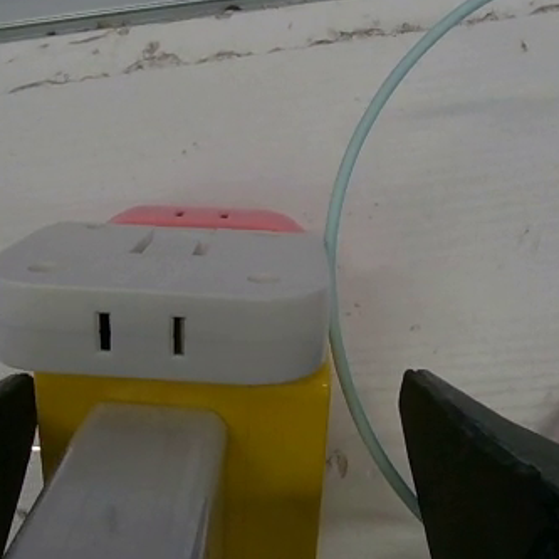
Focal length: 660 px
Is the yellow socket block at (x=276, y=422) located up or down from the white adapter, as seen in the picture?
Down
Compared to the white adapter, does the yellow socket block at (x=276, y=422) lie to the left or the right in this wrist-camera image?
Right
